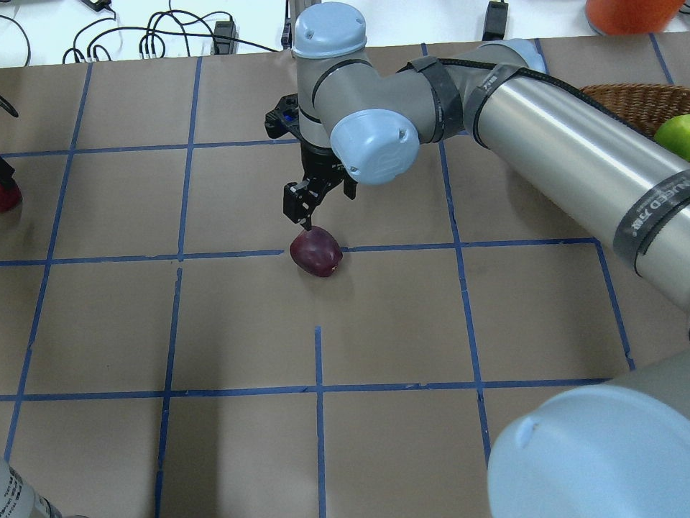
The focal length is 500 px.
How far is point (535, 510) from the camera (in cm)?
22.5
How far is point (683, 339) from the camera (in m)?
0.788
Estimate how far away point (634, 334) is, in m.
0.797
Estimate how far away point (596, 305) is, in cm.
82.0
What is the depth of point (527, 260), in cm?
86.0
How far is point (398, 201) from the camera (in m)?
0.911
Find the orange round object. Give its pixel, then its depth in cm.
(617, 17), 109.7 cm
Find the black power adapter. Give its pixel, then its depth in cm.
(496, 17), 117.0 cm
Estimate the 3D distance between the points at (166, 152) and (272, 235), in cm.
28.8
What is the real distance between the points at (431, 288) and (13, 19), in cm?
125.8
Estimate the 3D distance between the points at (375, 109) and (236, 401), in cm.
51.2
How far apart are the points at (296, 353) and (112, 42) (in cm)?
92.1
